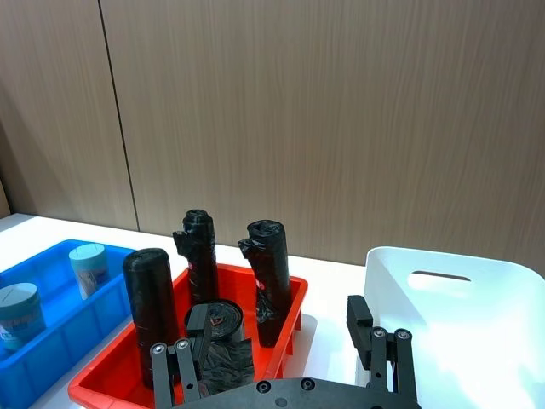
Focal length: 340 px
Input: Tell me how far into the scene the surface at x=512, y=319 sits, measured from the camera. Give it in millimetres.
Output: About 416 millimetres
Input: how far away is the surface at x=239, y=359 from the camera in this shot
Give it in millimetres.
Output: About 233 millimetres
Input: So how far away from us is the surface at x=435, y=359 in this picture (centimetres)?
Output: About 41.9 centimetres
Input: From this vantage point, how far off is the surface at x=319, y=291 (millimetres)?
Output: About 555 millimetres
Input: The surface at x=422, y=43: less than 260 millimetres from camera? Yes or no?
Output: No
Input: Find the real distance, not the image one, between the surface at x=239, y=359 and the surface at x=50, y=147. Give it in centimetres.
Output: About 73.8 centimetres
